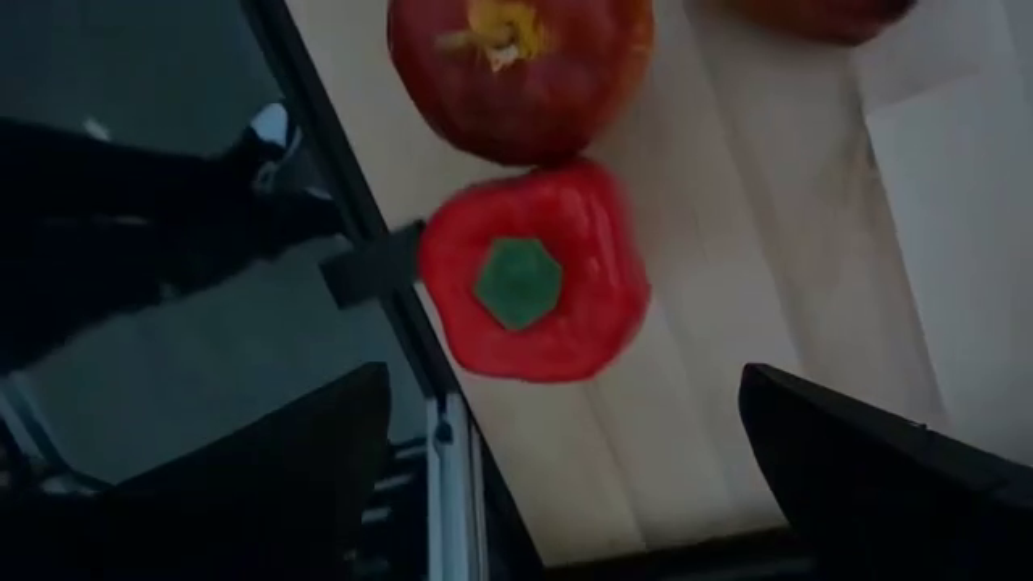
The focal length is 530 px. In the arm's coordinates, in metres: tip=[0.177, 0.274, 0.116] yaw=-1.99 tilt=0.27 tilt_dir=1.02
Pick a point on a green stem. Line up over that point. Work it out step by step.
Green stem: pixel (533, 291)
Where the gripper would land: (598, 313)
Offset right in the picture ≈ -0.019 m
Offset up in the picture ≈ 0.005 m
Picture right, in the arm's axes = (cos(yaw), sin(yaw)) = (cos(-1.99), sin(-1.99)) = (-0.407, -0.913)
Picture up, in the arm's axes = (-sin(yaw), cos(yaw)) = (0.913, -0.407)
Move = offset right * picture right + offset up * picture up = -0.019 * (-0.407, -0.913) + 0.005 * (0.913, -0.407) = (0.012, 0.015) m
Goal = tip + move = (0.177, 0.274) + (0.012, 0.015) = (0.189, 0.289) m
Distance to move = sqrt(0.012^2 + 0.015^2) = 0.019 m
Lined up before moving (within 0.02 m)? 0.019 < 0.02, so yes
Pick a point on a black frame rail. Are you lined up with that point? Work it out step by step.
Black frame rail: pixel (380, 267)
Where the gripper would land: (598, 313)
Offset right in the picture ≈ -0.108 m
Offset up in the picture ≈ -0.013 m, ignoring height (the point only appears above the landing spot because of the viewpoint)
Picture right, in the arm's axes = (cos(yaw), sin(yaw)) = (cos(-1.99), sin(-1.99)) = (-0.407, -0.913)
Picture up, in the arm's axes = (-sin(yaw), cos(yaw)) = (0.913, -0.407)
Move = offset right * picture right + offset up * picture up = -0.108 * (-0.407, -0.913) + (-0.013) * (0.913, -0.407) = (0.032, 0.104) m
Goal = tip + move = (0.177, 0.274) + (0.032, 0.104) = (0.209, 0.378) m
Distance to move = sqrt(0.032^2 + 0.104^2) = 0.109 m
Lined up (within 0.02 m)? 0.109 >= 0.02, so no
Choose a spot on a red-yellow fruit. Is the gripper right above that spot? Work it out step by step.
Red-yellow fruit: pixel (520, 66)
Where the gripper would land: (598, 313)
Offset right in the picture ≈ -0.022 m
Offset up in the picture ≈ 0.065 m
Picture right, in the arm's axes = (cos(yaw), sin(yaw)) = (cos(-1.99), sin(-1.99)) = (-0.407, -0.913)
Picture up, in the arm's axes = (-sin(yaw), cos(yaw)) = (0.913, -0.407)
Move = offset right * picture right + offset up * picture up = -0.022 * (-0.407, -0.913) + 0.065 * (0.913, -0.407) = (0.068, -0.006) m
Goal = tip + move = (0.177, 0.274) + (0.068, -0.006) = (0.245, 0.268) m
Distance to move = sqrt(0.068^2 + (-0.006)^2) = 0.068 m
Lined up (within 0.02 m)? 0.068 >= 0.02, so no
